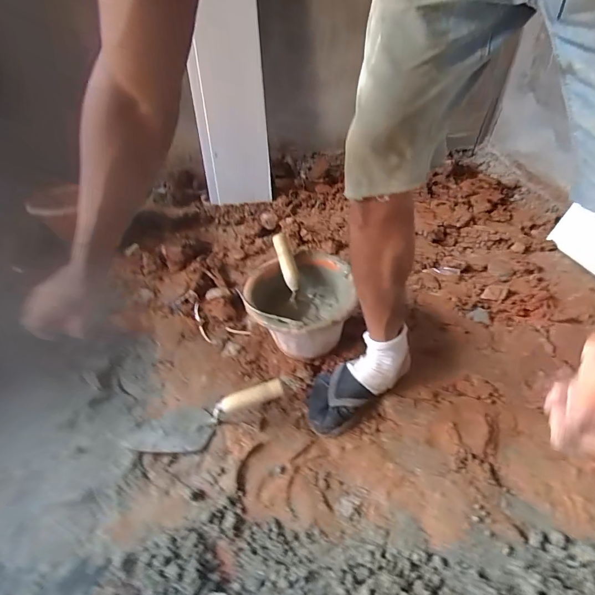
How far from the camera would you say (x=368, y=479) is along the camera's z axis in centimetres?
63.3

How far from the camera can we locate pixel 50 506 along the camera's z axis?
55.8 centimetres

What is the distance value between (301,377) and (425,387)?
267 mm

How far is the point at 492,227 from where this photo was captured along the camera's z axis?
124.0 cm

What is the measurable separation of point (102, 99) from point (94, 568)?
1.997 feet

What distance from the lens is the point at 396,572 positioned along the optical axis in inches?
20.03

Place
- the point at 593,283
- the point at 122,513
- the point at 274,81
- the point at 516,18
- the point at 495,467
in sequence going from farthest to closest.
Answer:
the point at 274,81
the point at 593,283
the point at 495,467
the point at 122,513
the point at 516,18

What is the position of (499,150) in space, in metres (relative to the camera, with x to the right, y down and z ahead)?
(0.906, -0.658, 1.602)

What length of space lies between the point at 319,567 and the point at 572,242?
116.2 cm

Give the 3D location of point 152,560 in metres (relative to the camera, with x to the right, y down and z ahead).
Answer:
(-0.204, 0.370, 0.502)

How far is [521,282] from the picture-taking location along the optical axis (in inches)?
40.25

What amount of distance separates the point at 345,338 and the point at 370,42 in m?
0.585

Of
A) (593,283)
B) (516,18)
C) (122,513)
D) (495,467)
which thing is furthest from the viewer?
(593,283)

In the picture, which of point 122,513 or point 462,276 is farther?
point 462,276

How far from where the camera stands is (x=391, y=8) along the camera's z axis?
40.6cm

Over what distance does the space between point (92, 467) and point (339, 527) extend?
16.85 inches

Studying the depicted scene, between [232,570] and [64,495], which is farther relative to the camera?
[64,495]

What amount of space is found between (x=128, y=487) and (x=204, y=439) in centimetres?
13.9

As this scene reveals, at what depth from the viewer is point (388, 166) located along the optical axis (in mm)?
459

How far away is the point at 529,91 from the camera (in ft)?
4.747

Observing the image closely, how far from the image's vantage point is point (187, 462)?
2.086ft

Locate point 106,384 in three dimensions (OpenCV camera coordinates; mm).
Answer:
(-396, 180, 744)

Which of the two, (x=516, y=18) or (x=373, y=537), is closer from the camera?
(x=516, y=18)
